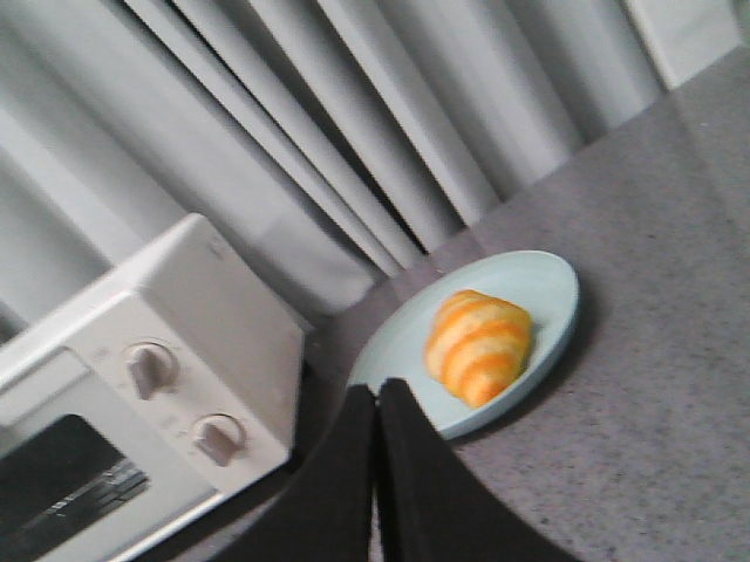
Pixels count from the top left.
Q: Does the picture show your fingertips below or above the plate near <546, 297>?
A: below
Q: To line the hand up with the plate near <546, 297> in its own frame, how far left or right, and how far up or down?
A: right by 13.4 centimetres and down by 10.7 centimetres
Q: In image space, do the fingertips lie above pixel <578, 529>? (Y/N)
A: Y
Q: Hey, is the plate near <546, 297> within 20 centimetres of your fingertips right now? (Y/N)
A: N
